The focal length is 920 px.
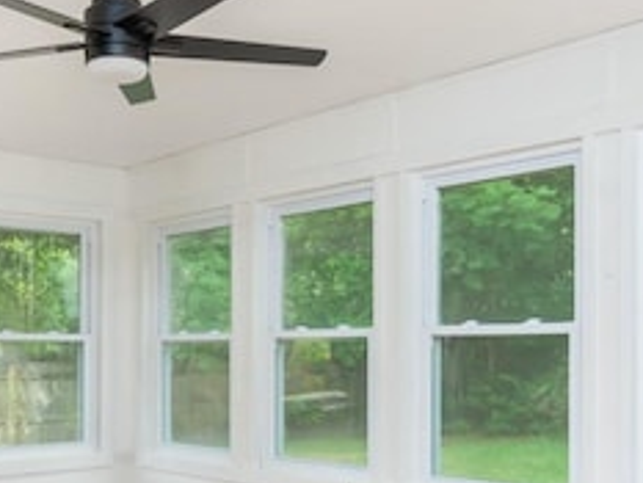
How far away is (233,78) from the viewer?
454 cm

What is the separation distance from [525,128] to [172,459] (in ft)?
10.4

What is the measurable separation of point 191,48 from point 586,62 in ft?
5.98

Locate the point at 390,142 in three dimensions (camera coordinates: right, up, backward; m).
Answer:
(0.34, 0.48, -4.83)

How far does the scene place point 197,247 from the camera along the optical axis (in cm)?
619

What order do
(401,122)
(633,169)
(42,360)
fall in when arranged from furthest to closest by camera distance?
(42,360), (401,122), (633,169)

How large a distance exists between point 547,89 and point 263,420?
8.05 ft

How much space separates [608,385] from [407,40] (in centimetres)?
167

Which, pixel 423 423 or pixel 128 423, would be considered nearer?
pixel 423 423

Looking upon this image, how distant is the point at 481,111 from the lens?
14.6 feet

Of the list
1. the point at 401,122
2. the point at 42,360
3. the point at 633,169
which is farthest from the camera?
the point at 42,360

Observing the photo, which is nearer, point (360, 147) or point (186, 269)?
point (360, 147)

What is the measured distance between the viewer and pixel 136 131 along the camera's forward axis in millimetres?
5472

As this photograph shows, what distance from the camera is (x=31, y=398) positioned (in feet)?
19.5

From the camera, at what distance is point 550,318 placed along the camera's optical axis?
4.22 metres

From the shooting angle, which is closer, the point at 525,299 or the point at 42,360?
the point at 525,299

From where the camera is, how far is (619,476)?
3803 mm

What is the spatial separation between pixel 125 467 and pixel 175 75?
2996mm

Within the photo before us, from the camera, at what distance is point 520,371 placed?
4.31 meters

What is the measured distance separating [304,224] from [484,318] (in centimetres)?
137

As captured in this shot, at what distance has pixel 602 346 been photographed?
3927 mm

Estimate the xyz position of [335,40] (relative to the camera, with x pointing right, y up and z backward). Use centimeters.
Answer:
(4, 82, -403)

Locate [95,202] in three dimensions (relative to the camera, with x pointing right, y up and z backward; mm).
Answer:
(-1563, 252, -6319)
